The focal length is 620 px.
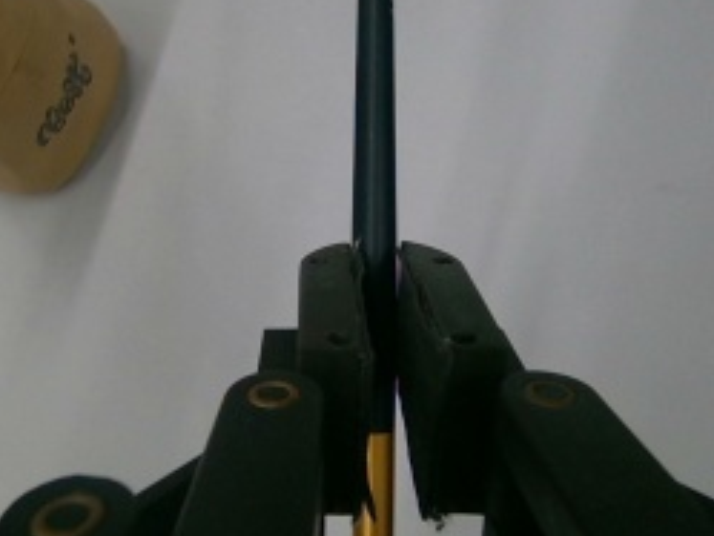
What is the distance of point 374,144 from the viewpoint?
3.54 inches

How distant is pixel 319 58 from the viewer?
233mm

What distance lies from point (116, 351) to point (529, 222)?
0.16 metres

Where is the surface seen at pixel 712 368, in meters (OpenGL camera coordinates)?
(0.116, -0.033, -0.212)

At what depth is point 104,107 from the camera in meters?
0.23

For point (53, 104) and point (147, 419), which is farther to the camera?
point (147, 419)

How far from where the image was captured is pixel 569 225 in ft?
0.72

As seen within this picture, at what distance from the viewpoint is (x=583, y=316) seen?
8.57 inches

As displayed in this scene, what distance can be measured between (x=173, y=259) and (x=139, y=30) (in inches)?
3.72

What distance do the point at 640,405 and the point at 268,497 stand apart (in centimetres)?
19.0

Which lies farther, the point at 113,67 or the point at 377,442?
the point at 113,67

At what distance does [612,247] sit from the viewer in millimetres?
218

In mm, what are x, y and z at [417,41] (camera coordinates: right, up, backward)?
(22, 83, -229)

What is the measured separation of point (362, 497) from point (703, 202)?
0.604ft

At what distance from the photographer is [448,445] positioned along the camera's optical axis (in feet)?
0.26

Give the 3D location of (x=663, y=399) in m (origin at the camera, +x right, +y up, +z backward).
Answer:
(0.101, -0.044, -0.214)

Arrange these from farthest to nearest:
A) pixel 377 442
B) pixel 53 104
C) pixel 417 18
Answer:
1. pixel 417 18
2. pixel 53 104
3. pixel 377 442

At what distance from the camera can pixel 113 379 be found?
9.34 inches

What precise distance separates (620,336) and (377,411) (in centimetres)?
15.1

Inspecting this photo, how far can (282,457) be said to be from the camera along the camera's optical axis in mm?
61

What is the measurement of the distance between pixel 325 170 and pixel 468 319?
6.22 inches

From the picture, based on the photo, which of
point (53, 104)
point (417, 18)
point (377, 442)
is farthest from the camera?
point (417, 18)
